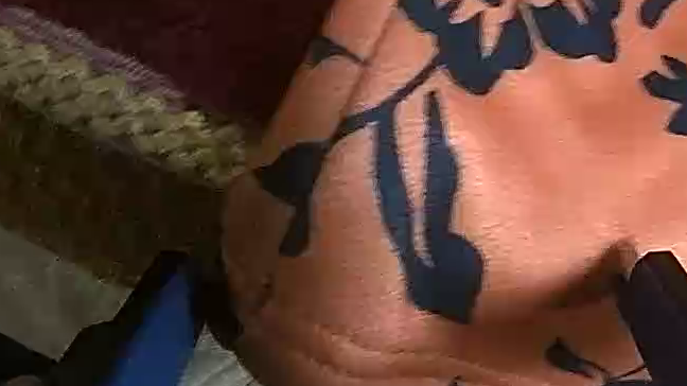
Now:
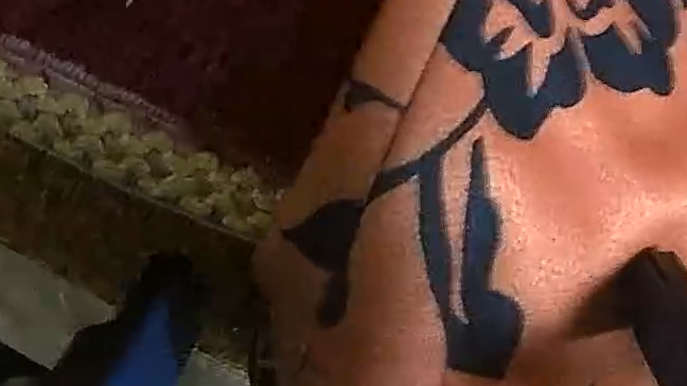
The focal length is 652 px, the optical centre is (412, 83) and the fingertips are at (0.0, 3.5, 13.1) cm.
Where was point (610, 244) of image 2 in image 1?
[561, 194]
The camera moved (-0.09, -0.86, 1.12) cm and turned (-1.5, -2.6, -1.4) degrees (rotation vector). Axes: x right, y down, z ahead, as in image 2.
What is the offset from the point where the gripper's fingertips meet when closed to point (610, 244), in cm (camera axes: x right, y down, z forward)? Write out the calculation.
Same point in image 1: (561, 194)
Lens distortion: too large to triangulate
Estimated depth ≈ 9.8 cm
Right of the camera ≈ 3.1 cm
Down from the camera ≈ 2.6 cm
Offset = (right, down, depth) - fingertips = (3.1, 2.6, 9.8) - (0.0, 3.5, 13.1) = (3.1, -0.9, -3.3) cm
Would closing now pinch that exact spot? maybe
